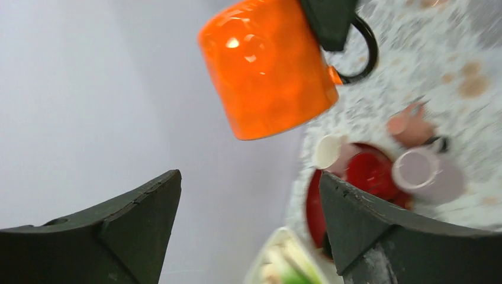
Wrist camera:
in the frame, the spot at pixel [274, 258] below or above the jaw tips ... below
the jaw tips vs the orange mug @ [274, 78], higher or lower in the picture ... lower
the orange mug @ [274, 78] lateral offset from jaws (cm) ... right by 1.6
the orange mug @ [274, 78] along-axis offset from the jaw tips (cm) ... 4.9
